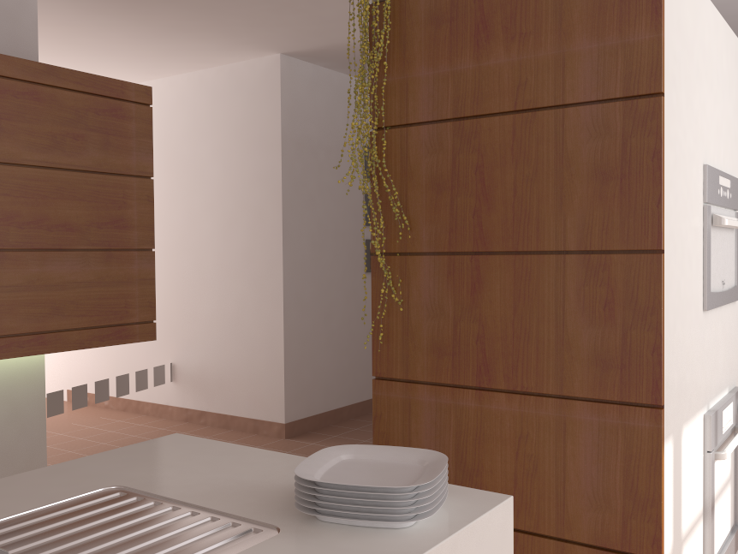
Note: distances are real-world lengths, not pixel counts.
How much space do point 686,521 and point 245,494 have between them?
1491mm

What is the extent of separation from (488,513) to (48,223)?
8.32ft

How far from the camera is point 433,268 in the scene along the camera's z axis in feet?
7.62

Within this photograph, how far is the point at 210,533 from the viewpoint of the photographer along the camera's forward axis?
1.12m

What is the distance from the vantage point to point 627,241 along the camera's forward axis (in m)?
1.99

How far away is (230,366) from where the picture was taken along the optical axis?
17.1 feet

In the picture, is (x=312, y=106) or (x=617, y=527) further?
(x=312, y=106)

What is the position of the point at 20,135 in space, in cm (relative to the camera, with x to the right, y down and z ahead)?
(-140, -57, 303)

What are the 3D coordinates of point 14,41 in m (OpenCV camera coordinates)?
(-1.59, -1.06, 3.39)

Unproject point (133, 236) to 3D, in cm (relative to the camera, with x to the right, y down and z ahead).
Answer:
(-108, -19, 349)

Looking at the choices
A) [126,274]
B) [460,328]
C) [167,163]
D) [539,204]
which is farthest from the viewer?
[167,163]

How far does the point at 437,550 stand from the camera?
41.3 inches

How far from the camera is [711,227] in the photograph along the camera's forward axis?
2427 millimetres

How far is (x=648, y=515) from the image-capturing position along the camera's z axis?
199 centimetres

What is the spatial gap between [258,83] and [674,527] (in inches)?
151

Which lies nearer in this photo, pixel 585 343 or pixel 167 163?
pixel 585 343

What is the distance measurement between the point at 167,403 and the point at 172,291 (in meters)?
0.83

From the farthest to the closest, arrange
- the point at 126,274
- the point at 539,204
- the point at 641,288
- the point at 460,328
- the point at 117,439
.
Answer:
the point at 117,439 → the point at 126,274 → the point at 460,328 → the point at 539,204 → the point at 641,288

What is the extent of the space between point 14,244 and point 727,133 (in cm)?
273

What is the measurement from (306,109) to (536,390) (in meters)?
3.42

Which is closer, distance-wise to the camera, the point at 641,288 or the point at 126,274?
the point at 641,288

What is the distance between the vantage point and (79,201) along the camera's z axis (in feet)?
10.7

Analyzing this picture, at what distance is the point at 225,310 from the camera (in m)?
5.23
